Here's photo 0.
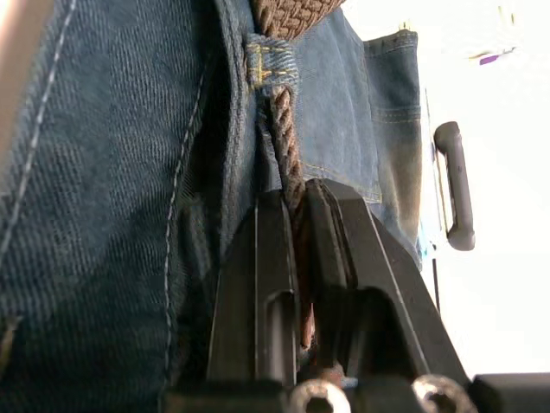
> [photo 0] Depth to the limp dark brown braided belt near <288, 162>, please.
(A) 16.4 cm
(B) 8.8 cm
(B)
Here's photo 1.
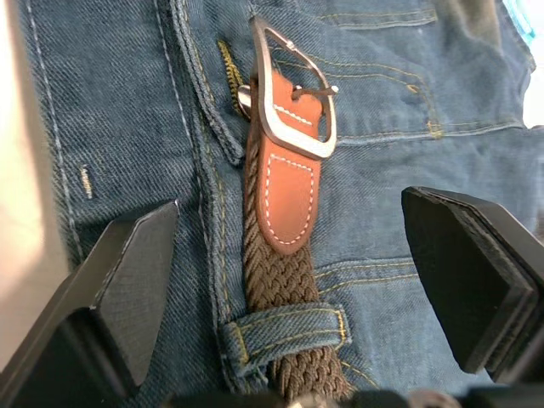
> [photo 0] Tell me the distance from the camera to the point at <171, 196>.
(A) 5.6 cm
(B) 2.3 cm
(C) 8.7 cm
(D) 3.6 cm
(C)
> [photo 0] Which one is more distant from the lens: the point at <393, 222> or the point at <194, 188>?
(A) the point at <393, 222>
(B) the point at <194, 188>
(A)
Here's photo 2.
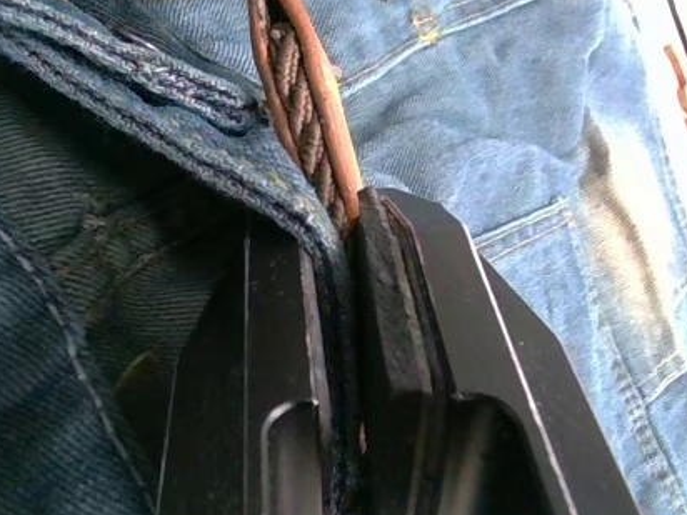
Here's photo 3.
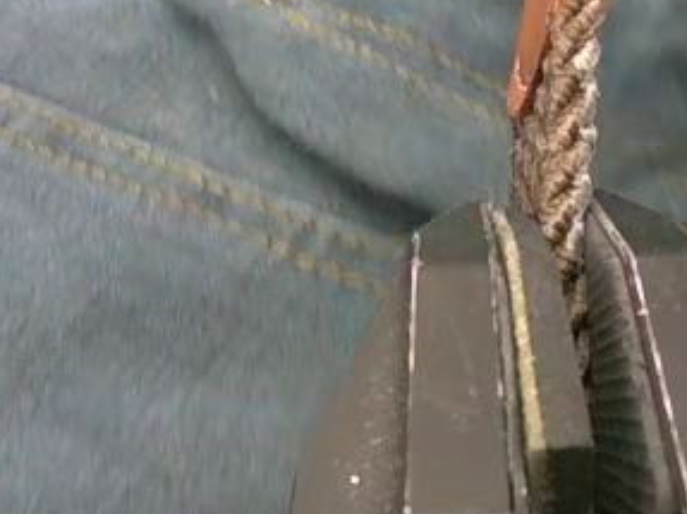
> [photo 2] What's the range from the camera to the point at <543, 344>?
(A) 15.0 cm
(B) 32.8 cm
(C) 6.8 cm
(C)
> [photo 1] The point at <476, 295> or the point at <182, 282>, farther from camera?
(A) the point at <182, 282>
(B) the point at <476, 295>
(A)
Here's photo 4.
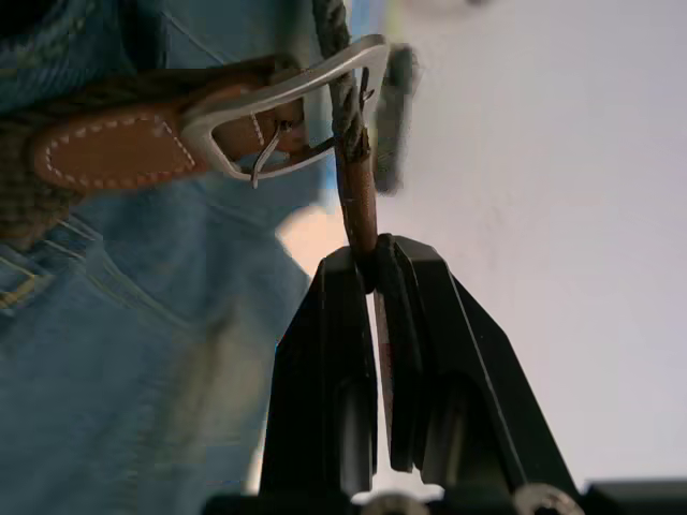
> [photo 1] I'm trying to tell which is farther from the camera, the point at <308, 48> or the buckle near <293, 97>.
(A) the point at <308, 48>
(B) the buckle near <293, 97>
(A)
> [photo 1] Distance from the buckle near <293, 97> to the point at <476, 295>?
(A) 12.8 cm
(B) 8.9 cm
(B)
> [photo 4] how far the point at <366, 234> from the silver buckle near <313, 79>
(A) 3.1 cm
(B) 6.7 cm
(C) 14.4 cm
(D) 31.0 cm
(A)
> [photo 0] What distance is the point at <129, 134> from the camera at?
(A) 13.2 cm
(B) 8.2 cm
(B)
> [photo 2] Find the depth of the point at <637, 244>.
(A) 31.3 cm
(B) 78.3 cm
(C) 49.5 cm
(A)
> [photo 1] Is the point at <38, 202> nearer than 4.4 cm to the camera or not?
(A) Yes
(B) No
(B)
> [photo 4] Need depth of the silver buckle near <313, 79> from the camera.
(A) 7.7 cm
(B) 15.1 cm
(A)
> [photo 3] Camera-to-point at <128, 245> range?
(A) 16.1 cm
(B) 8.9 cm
(A)
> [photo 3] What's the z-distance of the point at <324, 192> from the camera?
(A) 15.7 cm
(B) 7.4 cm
(A)
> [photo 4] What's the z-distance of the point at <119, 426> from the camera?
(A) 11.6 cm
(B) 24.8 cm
(B)
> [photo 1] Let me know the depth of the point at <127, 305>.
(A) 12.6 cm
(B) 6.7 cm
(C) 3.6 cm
(B)
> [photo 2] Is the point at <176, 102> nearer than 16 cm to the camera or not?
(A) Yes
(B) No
(A)
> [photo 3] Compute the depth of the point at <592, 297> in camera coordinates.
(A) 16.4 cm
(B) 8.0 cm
(B)
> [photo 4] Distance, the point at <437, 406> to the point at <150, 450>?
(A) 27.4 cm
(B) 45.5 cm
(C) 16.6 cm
(A)
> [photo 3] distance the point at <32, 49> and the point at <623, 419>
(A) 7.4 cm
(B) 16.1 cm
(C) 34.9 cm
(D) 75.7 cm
(B)
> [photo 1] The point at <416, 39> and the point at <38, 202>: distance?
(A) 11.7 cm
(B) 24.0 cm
(B)
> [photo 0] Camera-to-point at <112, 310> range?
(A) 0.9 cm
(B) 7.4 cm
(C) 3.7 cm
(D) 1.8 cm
(B)
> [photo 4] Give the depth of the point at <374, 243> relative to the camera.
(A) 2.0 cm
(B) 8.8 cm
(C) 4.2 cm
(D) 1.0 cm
(B)
